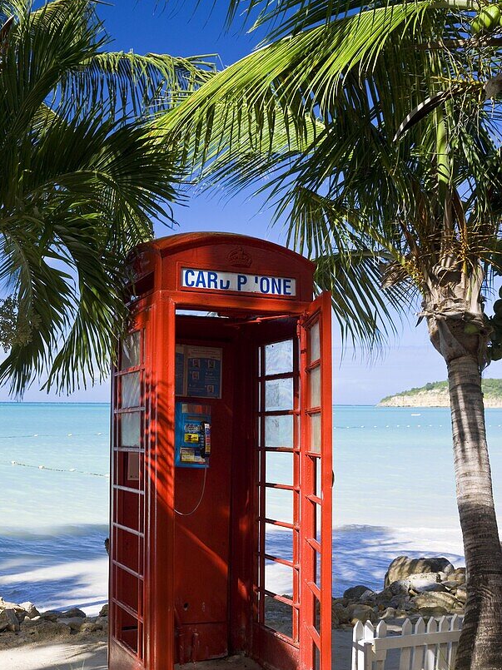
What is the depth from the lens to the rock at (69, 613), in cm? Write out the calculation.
Opposite edges: (56, 613), (85, 613)
Real span parallel to the image plane ≈ 33.1 cm
Apparent span = 85 - 56 = 29 px
Focal length ≈ 740 px
Distance from the camera = focal length * real span / apparent span = 740 * 33.1 / 29 = 844.6 cm
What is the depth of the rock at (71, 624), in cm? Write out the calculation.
Opposite edges: (56, 624), (83, 624)
Real span parallel to the image plane ≈ 28.5 cm
Apparent span = 83 - 56 = 27 px
Distance from the camera = focal length * real span / apparent span = 740 * 28.5 / 27 = 781.1 cm
